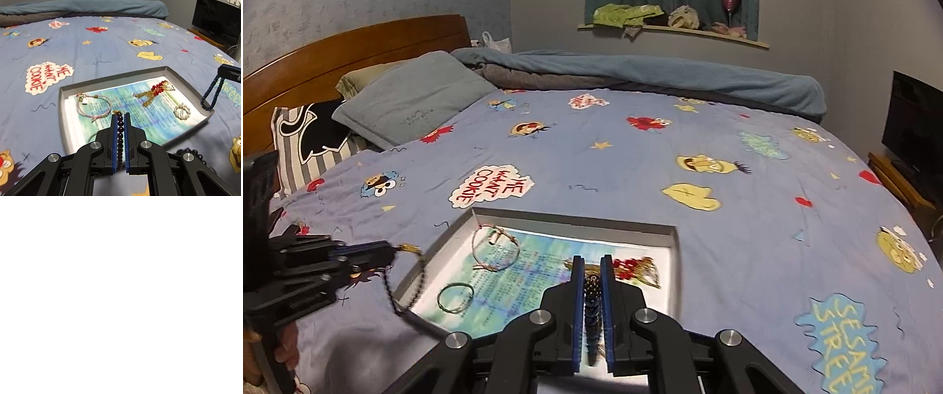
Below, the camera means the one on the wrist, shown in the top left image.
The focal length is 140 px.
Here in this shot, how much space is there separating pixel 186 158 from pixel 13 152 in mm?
271

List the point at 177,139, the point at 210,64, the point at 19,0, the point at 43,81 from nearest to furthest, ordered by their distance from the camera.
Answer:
1. the point at 177,139
2. the point at 43,81
3. the point at 210,64
4. the point at 19,0

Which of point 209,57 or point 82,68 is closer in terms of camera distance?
point 82,68

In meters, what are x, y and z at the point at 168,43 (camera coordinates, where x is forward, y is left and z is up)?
(0.627, -0.246, 0.271)

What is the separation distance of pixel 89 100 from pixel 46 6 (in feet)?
3.290

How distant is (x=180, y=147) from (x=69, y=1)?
3.892ft

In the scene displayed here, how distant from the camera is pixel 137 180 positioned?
7.16 inches

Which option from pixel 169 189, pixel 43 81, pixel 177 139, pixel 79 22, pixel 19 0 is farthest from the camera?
pixel 19 0

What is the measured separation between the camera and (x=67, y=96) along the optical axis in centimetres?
29.7

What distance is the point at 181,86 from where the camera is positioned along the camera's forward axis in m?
0.334

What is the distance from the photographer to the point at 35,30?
0.625 meters

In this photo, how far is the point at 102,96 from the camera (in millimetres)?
311

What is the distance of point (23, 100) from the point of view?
0.889 ft

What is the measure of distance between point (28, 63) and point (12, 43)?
0.276m

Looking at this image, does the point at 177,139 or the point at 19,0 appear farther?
the point at 19,0

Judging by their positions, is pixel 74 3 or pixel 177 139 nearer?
pixel 177 139

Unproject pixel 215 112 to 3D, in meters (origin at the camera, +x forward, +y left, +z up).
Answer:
(0.293, -0.247, -0.044)

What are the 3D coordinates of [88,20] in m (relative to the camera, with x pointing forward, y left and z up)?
(0.846, 0.235, 0.549)

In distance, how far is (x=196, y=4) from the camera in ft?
4.237

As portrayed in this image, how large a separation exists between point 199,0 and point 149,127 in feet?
6.234

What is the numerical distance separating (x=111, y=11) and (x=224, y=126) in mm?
1133

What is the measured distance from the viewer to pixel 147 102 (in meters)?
0.309

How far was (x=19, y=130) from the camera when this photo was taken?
0.705 feet
